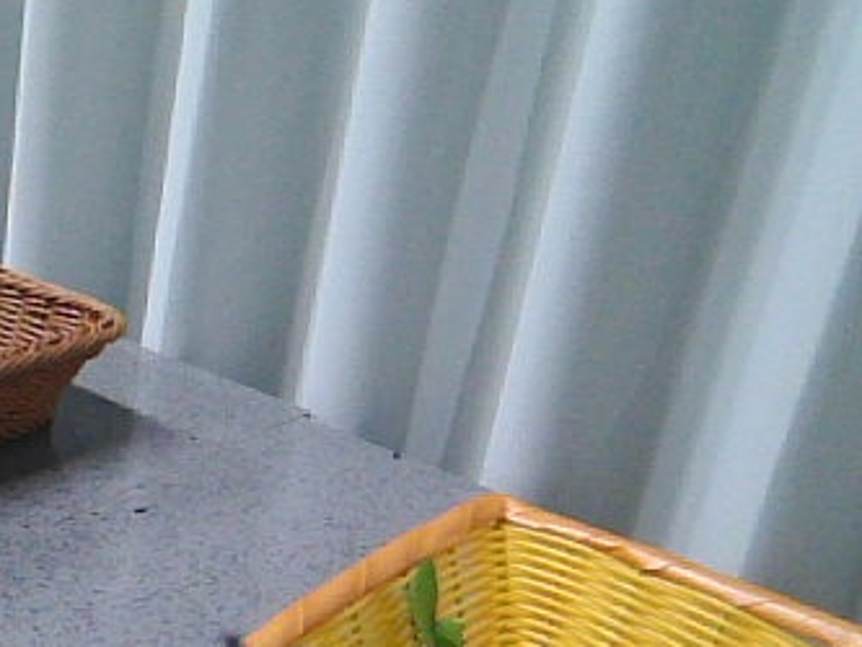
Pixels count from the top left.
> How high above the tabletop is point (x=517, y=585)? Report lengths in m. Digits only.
0.038
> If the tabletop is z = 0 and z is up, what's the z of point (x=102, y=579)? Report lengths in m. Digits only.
0.000
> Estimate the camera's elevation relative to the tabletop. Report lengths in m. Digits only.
0.291
